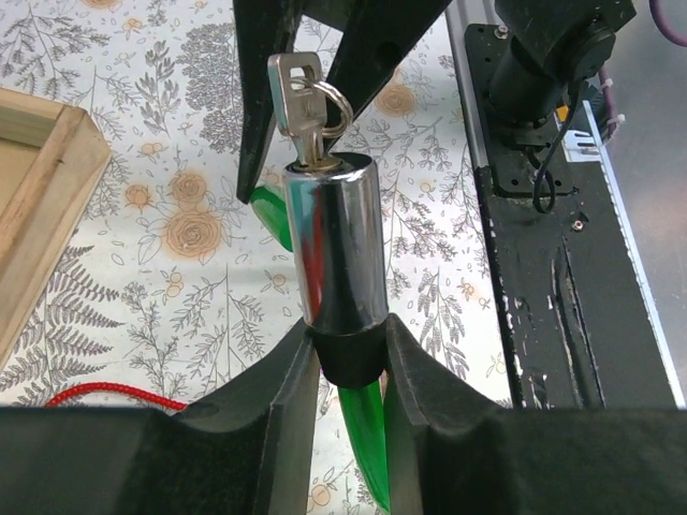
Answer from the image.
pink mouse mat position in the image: Not in this picture
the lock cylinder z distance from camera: 10 centimetres
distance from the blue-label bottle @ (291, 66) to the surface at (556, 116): Can't see any blue-label bottle
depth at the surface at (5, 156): 37 centimetres
